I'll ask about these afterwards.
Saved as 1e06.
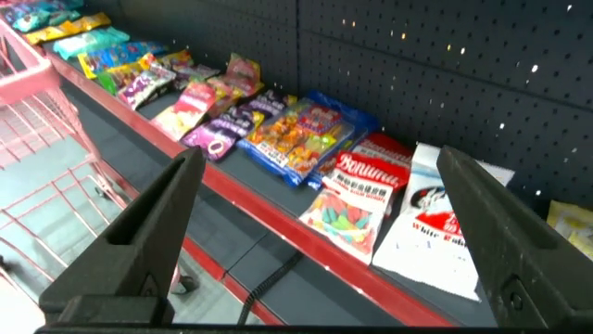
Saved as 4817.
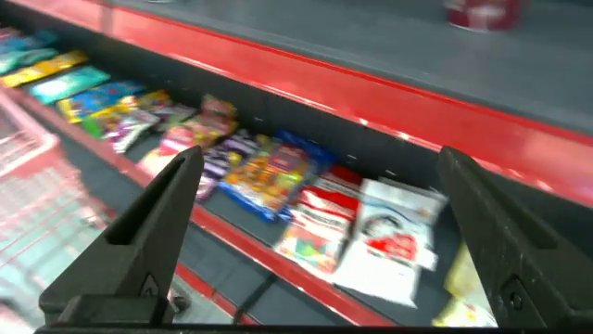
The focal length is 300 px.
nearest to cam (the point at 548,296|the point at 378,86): the point at 548,296
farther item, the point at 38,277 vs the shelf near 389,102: the point at 38,277
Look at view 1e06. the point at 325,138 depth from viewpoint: 22.9 in
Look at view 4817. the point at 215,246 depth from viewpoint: 41.4 in
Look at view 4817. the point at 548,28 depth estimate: 12.7 in
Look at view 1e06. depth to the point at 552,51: 16.0 in
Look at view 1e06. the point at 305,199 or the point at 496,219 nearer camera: the point at 496,219
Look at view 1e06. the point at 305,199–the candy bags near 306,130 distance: 5.9 in
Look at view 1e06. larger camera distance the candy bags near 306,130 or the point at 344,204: the candy bags near 306,130
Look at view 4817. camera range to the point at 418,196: 23.7 in
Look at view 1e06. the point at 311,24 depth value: 24.3 in
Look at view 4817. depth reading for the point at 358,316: 21.0 in
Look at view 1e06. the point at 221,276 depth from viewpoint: 34.6 in
